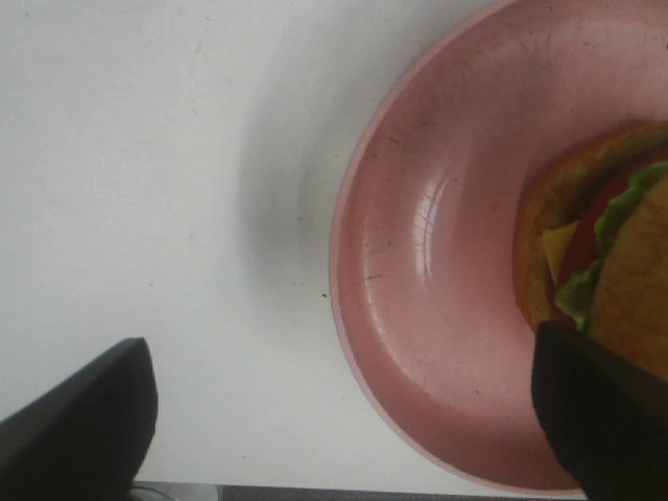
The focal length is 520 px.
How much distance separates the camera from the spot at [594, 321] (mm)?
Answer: 158 millimeters
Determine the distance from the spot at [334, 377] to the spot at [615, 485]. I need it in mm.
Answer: 148 millimeters
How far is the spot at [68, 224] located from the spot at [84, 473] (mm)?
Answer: 123 millimeters
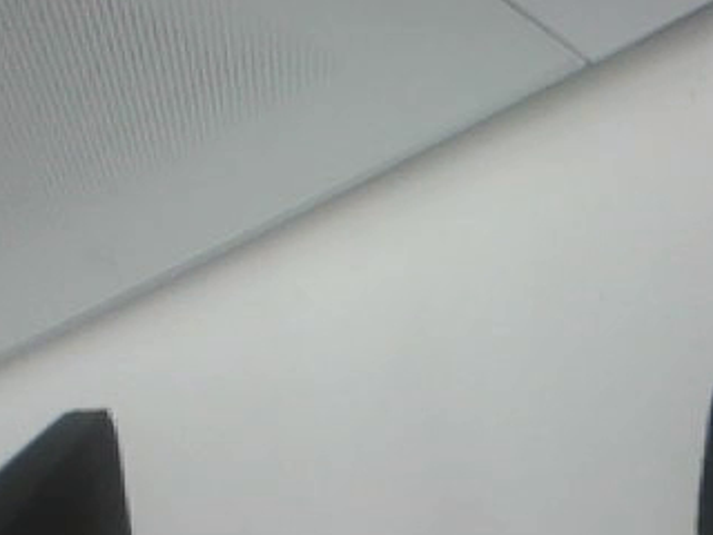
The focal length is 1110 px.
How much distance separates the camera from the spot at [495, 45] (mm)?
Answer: 259 millimeters
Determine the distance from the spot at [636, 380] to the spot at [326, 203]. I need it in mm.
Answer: 128 millimeters
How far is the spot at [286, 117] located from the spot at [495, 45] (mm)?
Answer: 59 millimeters
